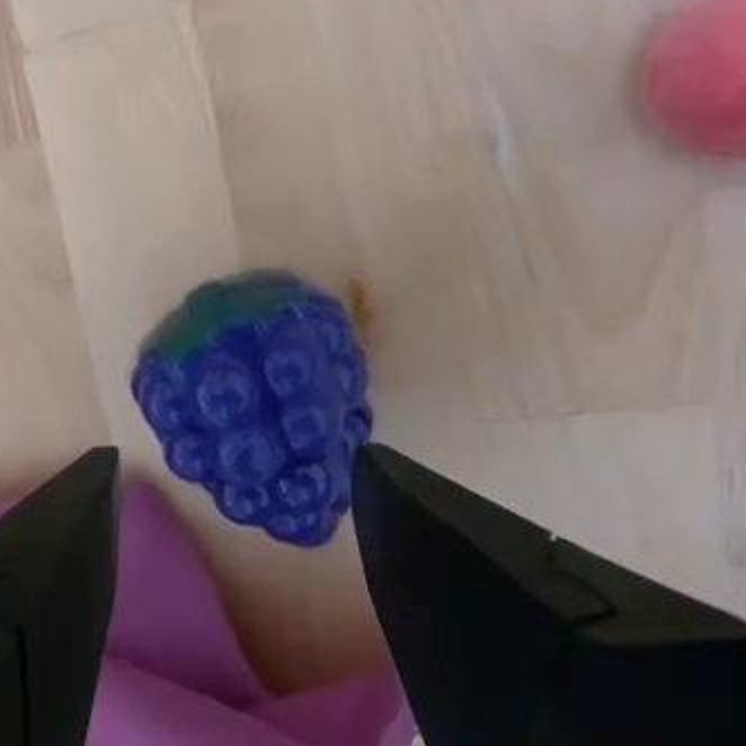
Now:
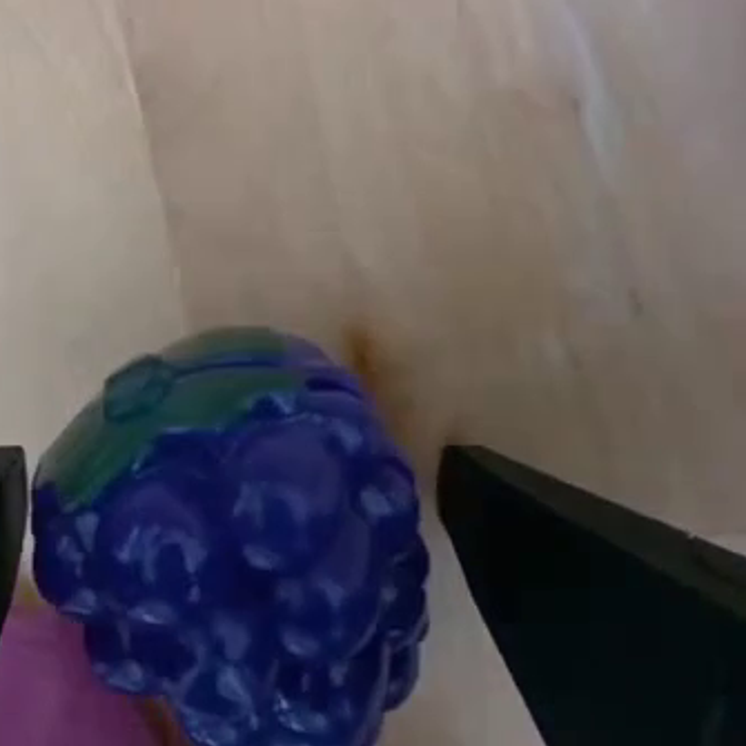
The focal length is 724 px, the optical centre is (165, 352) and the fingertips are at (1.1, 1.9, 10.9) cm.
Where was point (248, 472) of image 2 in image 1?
[275, 344]
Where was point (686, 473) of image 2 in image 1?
[562, 375]
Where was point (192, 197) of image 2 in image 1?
[250, 193]
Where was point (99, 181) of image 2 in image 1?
[185, 180]
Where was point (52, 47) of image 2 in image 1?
[157, 90]
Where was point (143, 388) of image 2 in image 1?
[210, 298]
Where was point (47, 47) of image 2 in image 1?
[154, 90]
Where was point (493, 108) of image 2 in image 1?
[443, 144]
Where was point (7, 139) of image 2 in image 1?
[122, 150]
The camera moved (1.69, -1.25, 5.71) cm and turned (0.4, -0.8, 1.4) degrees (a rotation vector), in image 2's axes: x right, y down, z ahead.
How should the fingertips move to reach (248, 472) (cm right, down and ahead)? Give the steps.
In image 1: (275, 344)
Lens distortion: small
Corrected for the turn = (275, 344) rotated by (-0.4, 0.8, -1.4) degrees = (285, 346)
Shift in y = 346 - 472 = -126 px
Pixels from centre = 346 - 352 = -6 px
Depth = (focal length * move down - pixels from centre * move ahead) / shift = (724 * (-1.25) - (-6) * 5.71) / (-126) = (-905 - (-34.26)) / (-126) = -870.74 / (-126) = 6.9 cm
Right of the camera = (x - centre x) * depth / focal length = (248 - 165) * 6.9 / 724 = 0.8 cm
Down from the camera = (y - centre y) * depth / focal length = (472 - 352) * 6.9 / 724 = 1.1 cm
From the fingertips = (right, down, depth) - fingertips = (0.8, 1.1, 6.9) - (1.1, 1.9, 10.9) = (-0.3, -0.8, -4.0) cm
Between the fingers? no
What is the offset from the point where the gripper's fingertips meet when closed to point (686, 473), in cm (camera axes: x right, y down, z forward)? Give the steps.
In image 1: (562, 375)
Lens distortion: small
Corrected for the turn = (562, 375) rotated by (-0.4, 0.8, -1.4) degrees = (576, 370)
Shift in x = 576 - 686 = -110 px
Pixels from centre = 576 - 165 = 411 px
Depth = (focal length * move right - pixels from centre * move ahead) / shift = (724 * 1.69 - 411 * 5.71) / (-110) = (1223.56 - 2346.81) / (-110) = -1123.25 / (-110) = 10.2 cm
Right of the camera = (x - centre x) * depth / focal length = (686 - 165) * 10.2 / 724 = 7.3 cm
Down from the camera = (y - centre y) * depth / focal length = (473 - 352) * 10.2 / 724 = 1.7 cm
From the fingertips = (right, down, depth) - fingertips = (7.3, 1.7, 10.2) - (1.1, 1.9, 10.9) = (6.2, -0.2, -0.7) cm
Between the fingers? no
